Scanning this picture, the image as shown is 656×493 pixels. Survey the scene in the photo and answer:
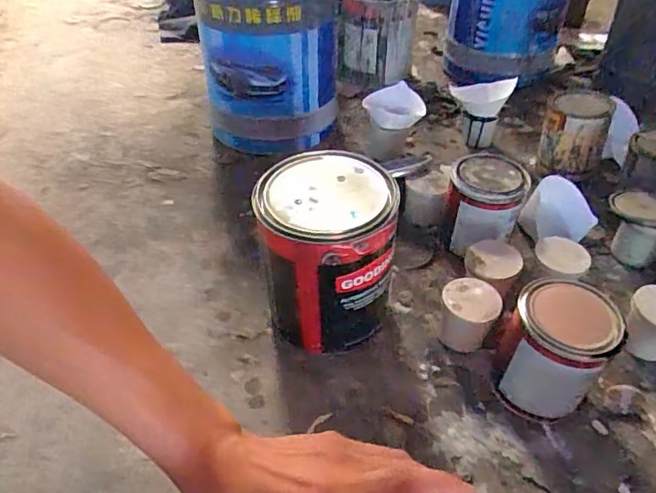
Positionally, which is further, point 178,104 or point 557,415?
point 178,104

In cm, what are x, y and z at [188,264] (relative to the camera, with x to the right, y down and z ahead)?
(-21.3, 2.8, 78.6)

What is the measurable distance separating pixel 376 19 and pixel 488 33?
23.5 centimetres

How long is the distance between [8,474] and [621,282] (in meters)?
0.820

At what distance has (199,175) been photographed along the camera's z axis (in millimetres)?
963

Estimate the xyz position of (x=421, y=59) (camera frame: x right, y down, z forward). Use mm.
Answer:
(241, -480, 1324)

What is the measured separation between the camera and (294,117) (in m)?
0.966

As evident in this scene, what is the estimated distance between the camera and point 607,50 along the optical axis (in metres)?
1.077

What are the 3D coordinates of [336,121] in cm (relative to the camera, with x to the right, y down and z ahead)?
(1.6, -24.9, 103.4)

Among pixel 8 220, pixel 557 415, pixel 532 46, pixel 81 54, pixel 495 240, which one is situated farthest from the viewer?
pixel 81 54

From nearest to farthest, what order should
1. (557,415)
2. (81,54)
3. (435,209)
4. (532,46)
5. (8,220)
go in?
1. (8,220)
2. (557,415)
3. (435,209)
4. (532,46)
5. (81,54)

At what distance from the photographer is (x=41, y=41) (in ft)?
4.582

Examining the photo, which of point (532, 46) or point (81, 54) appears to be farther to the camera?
point (81, 54)

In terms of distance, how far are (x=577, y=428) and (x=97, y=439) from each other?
1.767 feet

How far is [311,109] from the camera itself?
0.975m

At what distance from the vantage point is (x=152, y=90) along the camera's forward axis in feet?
3.924

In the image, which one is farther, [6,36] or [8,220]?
[6,36]

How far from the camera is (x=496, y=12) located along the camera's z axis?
3.355 feet

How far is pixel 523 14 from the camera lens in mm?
1034

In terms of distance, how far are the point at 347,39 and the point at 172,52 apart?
498 mm

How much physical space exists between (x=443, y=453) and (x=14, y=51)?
142.8 cm

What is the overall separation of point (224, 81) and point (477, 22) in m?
0.535

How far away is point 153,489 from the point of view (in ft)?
1.773
